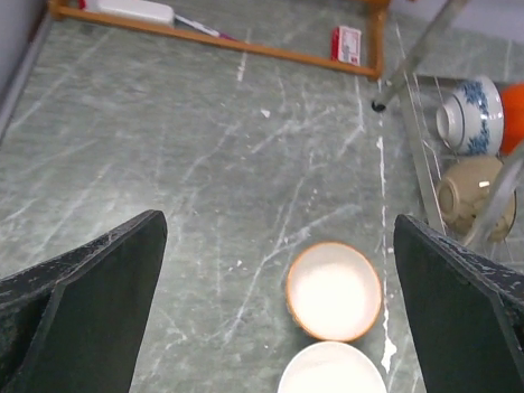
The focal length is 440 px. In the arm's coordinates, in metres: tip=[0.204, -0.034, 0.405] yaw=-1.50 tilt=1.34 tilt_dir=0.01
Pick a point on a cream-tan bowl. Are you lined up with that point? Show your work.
Cream-tan bowl: at (334, 290)
Going straight down, the gripper lands at: (199, 337)
Gap right in the image ~ 0.159 m
Gap up in the image ~ 0.061 m
Image right, in the arm's axes = (cos(yaw), sin(yaw)) = (cos(-1.50), sin(-1.50)) = (0.071, -0.997)
Image up, in the arm's axes = (-sin(yaw), cos(yaw)) = (0.997, 0.071)
Move = gap right * image right + gap up * image up = 0.159 * (0.071, -0.997) + 0.061 * (0.997, 0.071) = (0.072, -0.154) m
Target = tip + move = (0.204, -0.034) + (0.072, -0.154) = (0.276, -0.188) m
Length of the move = sqrt(0.072**2 + (-0.154)**2) = 0.170 m
Lined up (within 0.02 m)? 0.170 >= 0.02, so no
